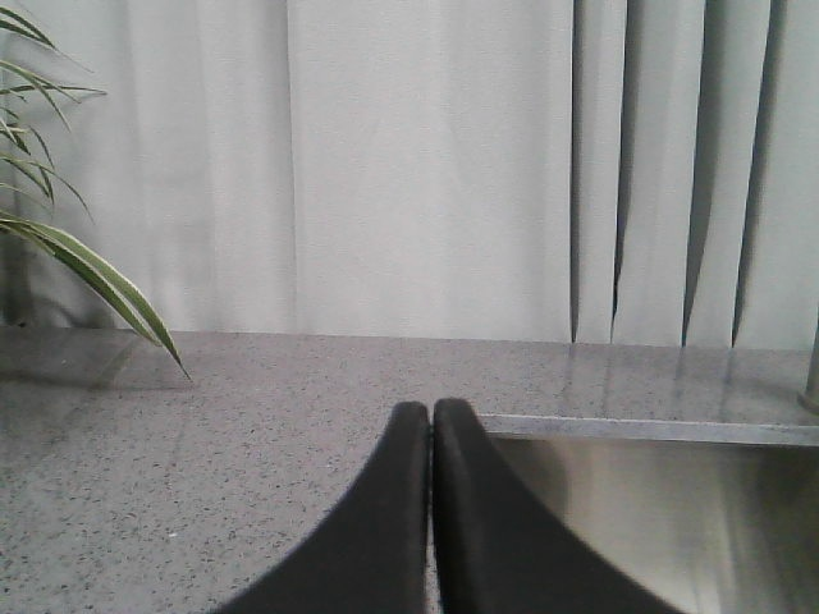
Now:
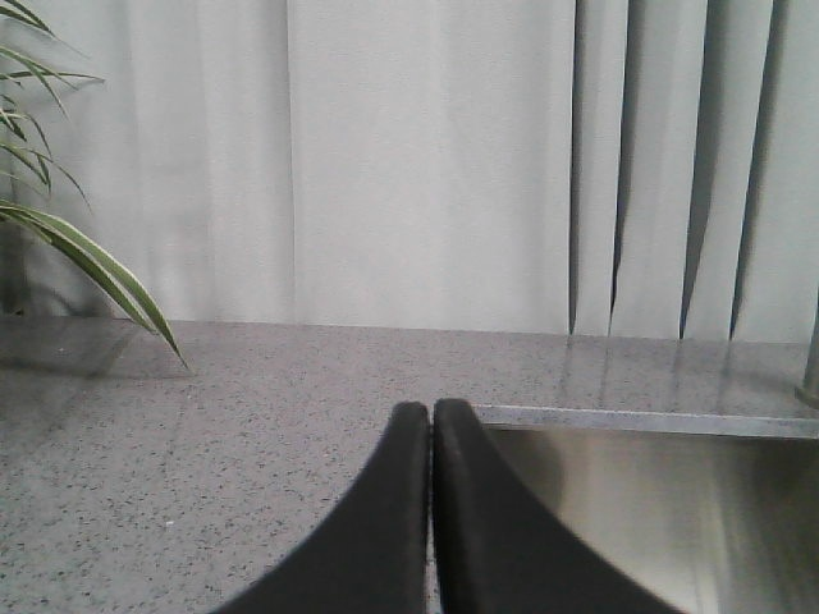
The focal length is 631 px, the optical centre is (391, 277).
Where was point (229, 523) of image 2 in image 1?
[232, 535]
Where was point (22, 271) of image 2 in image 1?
[25, 283]
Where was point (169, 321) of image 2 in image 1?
[171, 332]
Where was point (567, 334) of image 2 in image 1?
[569, 342]
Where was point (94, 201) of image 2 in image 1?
[96, 213]
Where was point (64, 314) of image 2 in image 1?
[67, 325]
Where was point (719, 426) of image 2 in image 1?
[722, 434]
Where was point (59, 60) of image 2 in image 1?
[61, 74]
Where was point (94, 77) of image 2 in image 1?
[95, 90]
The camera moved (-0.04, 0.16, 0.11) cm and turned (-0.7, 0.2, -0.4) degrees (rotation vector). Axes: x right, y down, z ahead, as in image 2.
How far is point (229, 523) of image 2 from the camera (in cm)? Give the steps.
Match in image 1: (232, 535)
Lens distortion: small
With the camera's turn undone = (232, 535) rotated by (0.7, -0.2, 0.4) degrees = (229, 525)
Disparity in y = 525 − 523 = 2 px, too small to triangulate
Depth by eye ≈ 32.1 cm
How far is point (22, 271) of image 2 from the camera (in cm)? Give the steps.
Match in image 1: (25, 283)
Lens distortion: small
With the camera's turn undone = (25, 283) rotated by (0.7, -0.2, 0.4) degrees = (22, 273)
Disparity in y = 273 − 271 = 2 px, too small to triangulate
Depth by eye ≈ 63.6 cm
